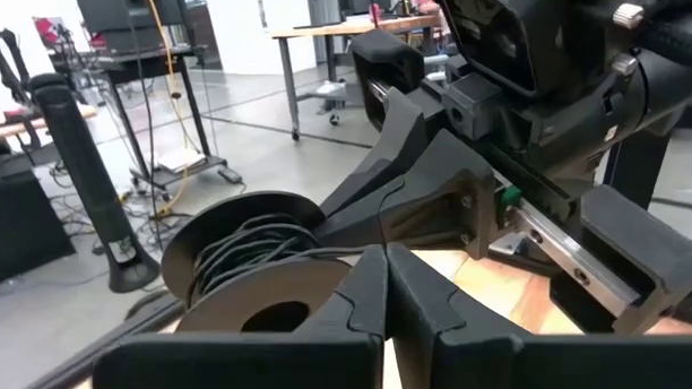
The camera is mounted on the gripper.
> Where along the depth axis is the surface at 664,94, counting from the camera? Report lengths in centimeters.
15.7 centimeters.
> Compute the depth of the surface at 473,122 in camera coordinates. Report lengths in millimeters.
145 millimeters.
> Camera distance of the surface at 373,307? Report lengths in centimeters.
6.8 centimeters.
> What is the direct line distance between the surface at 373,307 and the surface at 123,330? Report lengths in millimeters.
548 millimeters.
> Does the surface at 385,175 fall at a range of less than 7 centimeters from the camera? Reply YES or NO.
NO.
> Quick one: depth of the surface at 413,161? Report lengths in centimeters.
15.9 centimeters.
